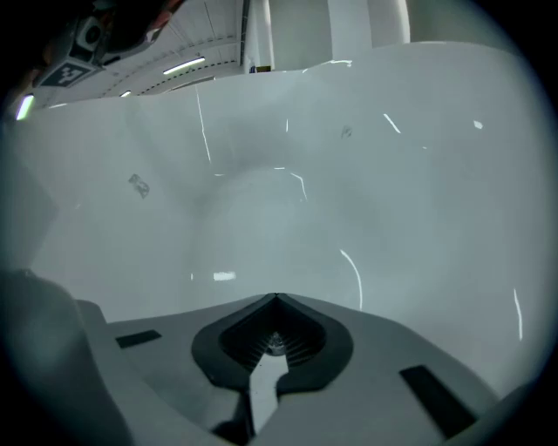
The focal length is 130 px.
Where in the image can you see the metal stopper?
[274,341]

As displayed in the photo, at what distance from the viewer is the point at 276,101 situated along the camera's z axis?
372 millimetres

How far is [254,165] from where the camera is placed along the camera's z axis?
0.546 meters

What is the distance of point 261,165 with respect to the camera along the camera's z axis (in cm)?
54.5
